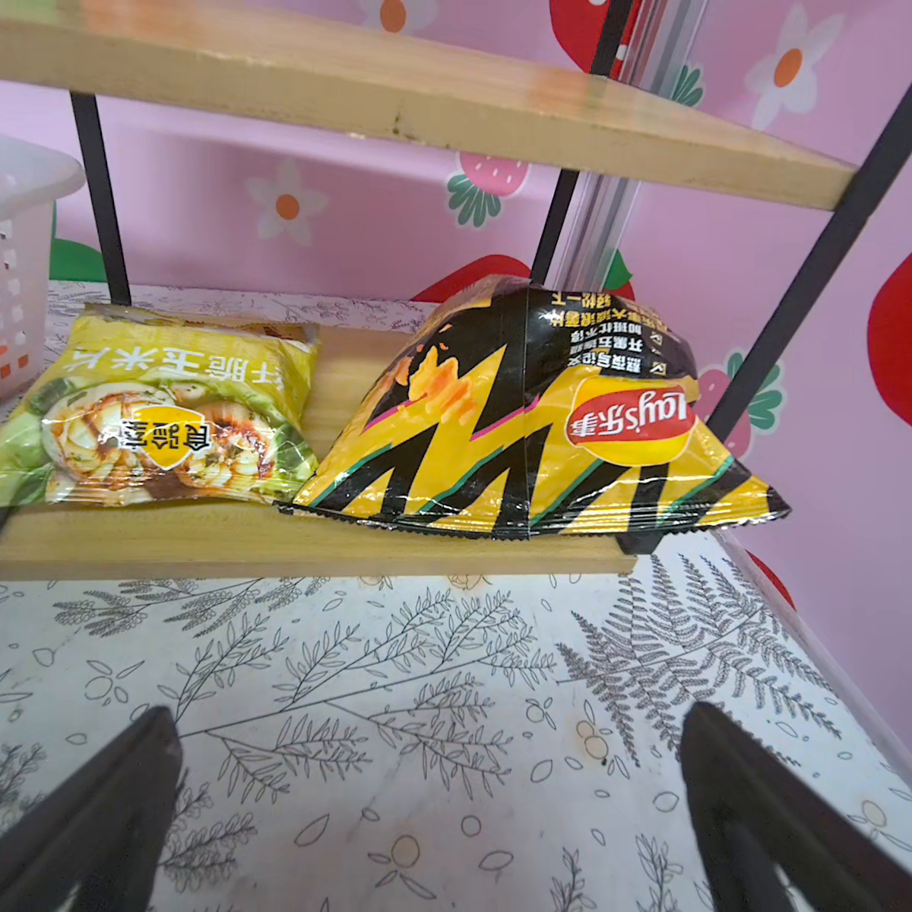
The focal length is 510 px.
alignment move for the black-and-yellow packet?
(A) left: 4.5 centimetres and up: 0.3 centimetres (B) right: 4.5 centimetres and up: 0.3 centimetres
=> (B)
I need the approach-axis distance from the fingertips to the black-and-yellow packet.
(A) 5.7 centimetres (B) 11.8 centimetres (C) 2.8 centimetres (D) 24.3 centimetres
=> (B)
